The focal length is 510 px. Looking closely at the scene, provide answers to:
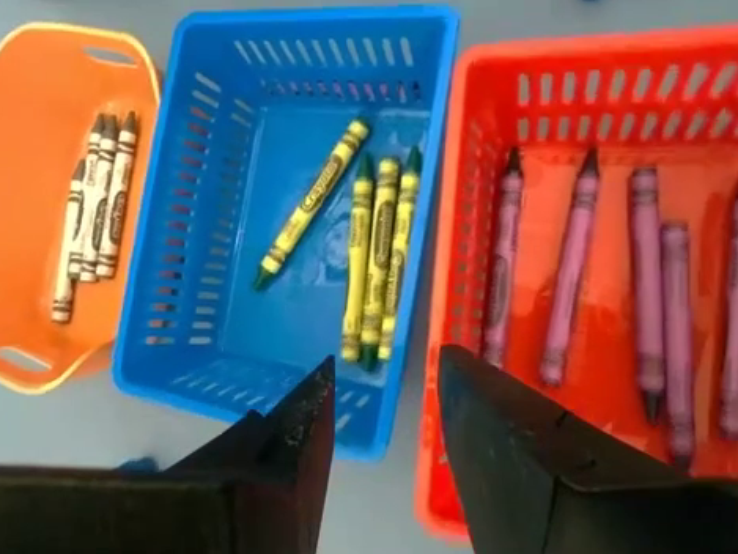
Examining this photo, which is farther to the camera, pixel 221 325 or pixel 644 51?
pixel 221 325

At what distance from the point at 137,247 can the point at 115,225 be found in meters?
0.08

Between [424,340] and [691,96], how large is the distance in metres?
0.12

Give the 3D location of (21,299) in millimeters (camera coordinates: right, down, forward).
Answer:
(-187, 12, 258)

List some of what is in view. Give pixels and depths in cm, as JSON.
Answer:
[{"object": "red tray", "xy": [606, 244], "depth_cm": 19.9}, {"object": "orange tray", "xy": [25, 230], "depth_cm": 25.7}, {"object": "blue tray", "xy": [244, 199], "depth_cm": 24.3}]

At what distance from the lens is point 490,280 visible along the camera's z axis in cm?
20.4

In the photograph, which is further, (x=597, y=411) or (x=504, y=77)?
(x=597, y=411)

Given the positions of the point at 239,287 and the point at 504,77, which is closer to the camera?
the point at 504,77

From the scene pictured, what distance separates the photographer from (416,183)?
0.21m

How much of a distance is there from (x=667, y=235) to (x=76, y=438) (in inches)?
11.52

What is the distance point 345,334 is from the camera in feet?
0.71

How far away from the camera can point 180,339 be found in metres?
0.22

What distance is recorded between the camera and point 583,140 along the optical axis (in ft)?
0.66

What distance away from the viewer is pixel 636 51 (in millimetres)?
154

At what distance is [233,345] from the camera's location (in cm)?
23.9

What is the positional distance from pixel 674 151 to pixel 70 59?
26.7 centimetres

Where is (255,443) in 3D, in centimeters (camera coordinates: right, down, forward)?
(-1.4, 2.1, 6.3)

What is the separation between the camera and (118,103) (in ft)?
0.87
